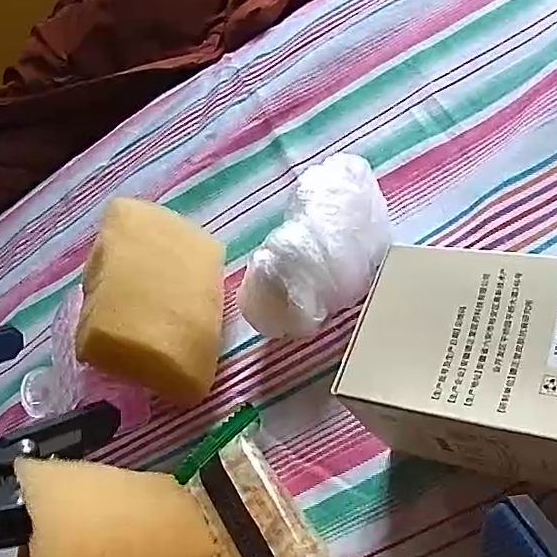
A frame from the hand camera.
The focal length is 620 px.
The beige carton @ (535, 369) is the target; the vertical direction the yellow sponge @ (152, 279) needs to travel in the image is down.
direction to move the yellow sponge to reach the beige carton @ (535, 369), left or right: right
Relative to the beige carton @ (535, 369), the yellow sponge in camera depth is farther.
